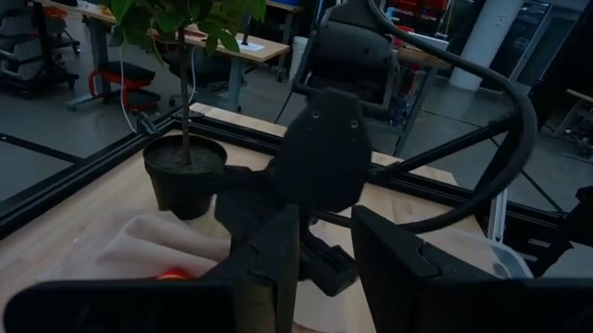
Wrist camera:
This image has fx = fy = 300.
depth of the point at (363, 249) Approx. 90 millimetres
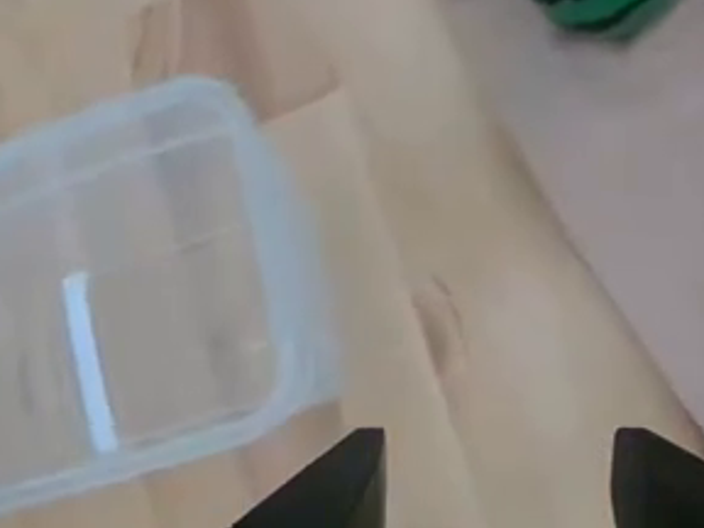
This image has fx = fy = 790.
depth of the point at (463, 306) Approx. 312 millimetres
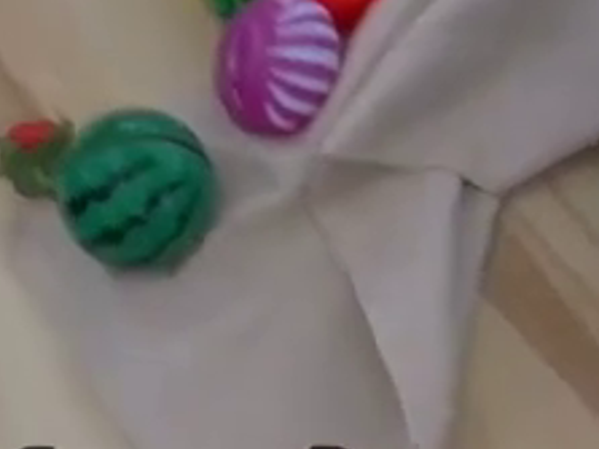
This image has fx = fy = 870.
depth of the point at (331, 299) Approx. 353 millimetres
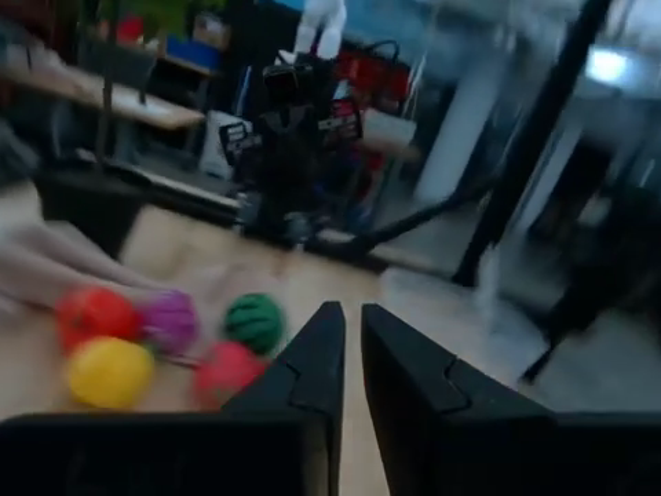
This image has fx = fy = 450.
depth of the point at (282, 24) Approx. 3847 millimetres
